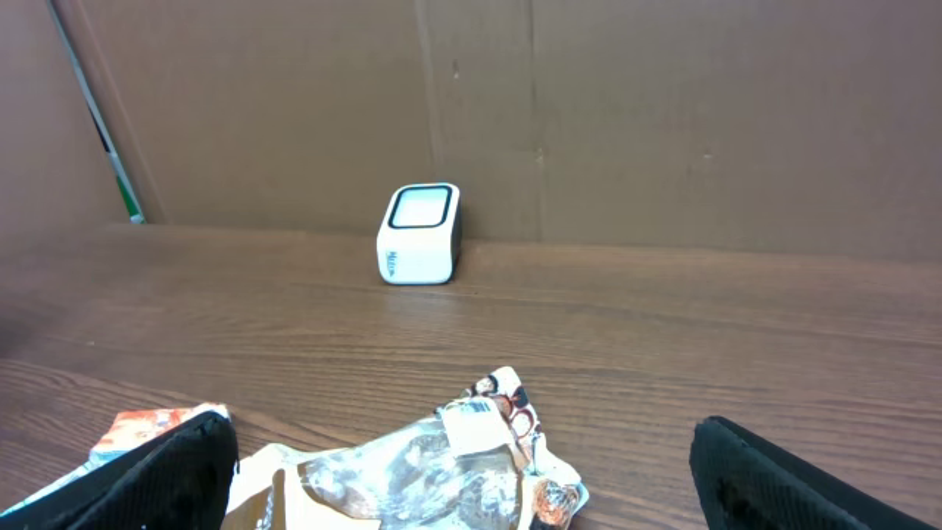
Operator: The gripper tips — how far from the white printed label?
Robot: ~22.6 cm
